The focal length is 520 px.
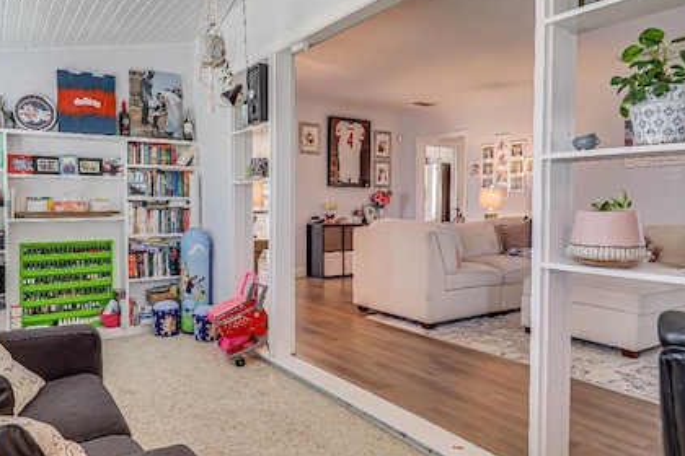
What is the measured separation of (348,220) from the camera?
7960mm

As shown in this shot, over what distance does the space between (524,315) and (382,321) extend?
1203 mm

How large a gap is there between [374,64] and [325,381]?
3.65m

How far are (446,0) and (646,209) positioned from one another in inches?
143

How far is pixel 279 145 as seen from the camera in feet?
11.7

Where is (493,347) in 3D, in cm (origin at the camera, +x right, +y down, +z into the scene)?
(110, 88, 402)

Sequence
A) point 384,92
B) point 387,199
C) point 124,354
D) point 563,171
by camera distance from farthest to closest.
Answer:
1. point 387,199
2. point 384,92
3. point 124,354
4. point 563,171

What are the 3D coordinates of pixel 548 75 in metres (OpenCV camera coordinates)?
(0.74, -0.56, 1.94)

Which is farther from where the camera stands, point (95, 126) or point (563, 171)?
point (95, 126)

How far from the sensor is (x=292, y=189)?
3613mm

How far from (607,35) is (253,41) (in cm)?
312

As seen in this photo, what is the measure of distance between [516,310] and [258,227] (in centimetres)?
371

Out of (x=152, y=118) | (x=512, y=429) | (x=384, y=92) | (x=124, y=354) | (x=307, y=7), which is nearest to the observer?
(x=512, y=429)

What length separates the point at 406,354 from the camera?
387 centimetres

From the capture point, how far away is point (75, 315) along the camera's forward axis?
4.21 meters

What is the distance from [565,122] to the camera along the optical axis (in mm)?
1994

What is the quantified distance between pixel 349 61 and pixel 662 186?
3598mm

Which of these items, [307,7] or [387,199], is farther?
[387,199]

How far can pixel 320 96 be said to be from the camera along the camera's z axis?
293 inches

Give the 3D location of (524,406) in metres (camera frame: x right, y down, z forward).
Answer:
(0.97, 0.96, 2.95)

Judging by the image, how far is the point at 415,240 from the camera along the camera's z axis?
465cm

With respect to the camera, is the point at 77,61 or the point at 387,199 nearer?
the point at 77,61

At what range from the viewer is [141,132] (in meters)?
4.46
